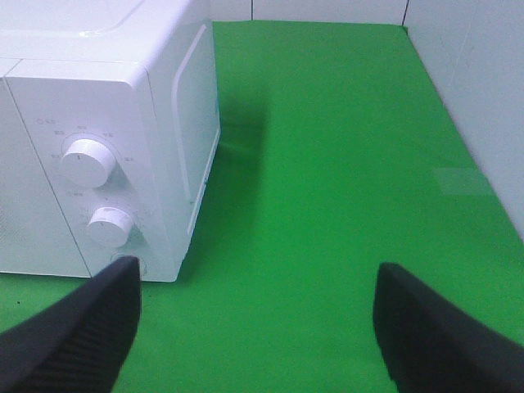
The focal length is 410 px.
Determine the vector, in inches, from the camera's origin to the round button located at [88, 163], with components along x right, y down, z forward.
Answer: (-5.2, -0.5, 12.3)
